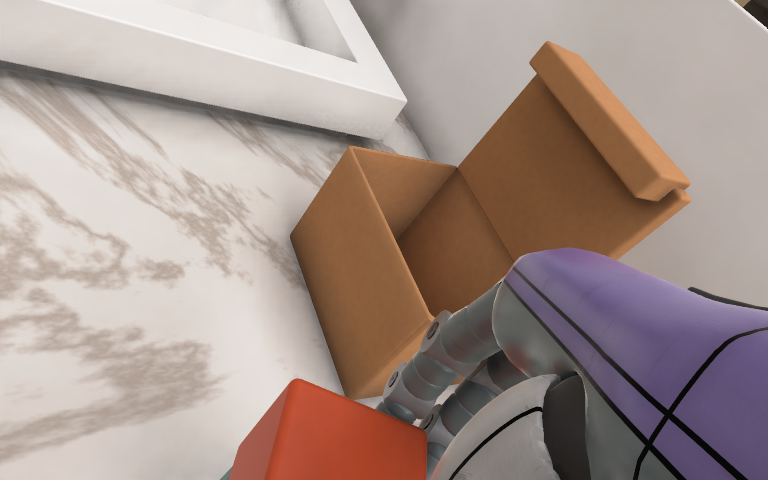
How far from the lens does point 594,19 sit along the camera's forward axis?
44.9 cm

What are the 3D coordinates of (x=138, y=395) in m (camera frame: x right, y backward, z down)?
(-0.120, -0.273, 0.076)

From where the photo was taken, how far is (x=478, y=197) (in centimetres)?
38.8

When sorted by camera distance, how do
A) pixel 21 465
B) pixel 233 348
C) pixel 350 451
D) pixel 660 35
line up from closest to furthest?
pixel 350 451 → pixel 21 465 → pixel 233 348 → pixel 660 35

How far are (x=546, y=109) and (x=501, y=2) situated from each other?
8.91 inches

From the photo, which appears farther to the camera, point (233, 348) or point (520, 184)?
point (520, 184)

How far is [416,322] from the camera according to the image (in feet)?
0.954

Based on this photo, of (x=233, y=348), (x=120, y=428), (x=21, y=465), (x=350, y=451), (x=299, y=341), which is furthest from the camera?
(x=299, y=341)

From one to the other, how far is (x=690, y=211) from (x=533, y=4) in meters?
0.233

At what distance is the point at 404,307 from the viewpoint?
29.9 centimetres

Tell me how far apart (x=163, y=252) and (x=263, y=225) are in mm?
78

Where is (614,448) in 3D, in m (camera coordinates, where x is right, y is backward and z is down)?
(0.028, -0.069, 0.026)

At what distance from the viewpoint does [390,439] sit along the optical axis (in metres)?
0.174

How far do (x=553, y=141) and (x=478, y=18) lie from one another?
25.7 cm

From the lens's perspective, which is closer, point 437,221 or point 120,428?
point 120,428

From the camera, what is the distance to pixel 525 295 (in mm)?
117

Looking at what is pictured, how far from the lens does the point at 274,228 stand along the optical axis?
0.399 meters

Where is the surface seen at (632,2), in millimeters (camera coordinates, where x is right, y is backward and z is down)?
(188, -424, -180)

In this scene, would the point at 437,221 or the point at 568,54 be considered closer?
the point at 568,54

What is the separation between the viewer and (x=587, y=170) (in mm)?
324

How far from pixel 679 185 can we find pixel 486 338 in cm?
18.9

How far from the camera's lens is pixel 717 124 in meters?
0.373

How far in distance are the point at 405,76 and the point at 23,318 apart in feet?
1.531
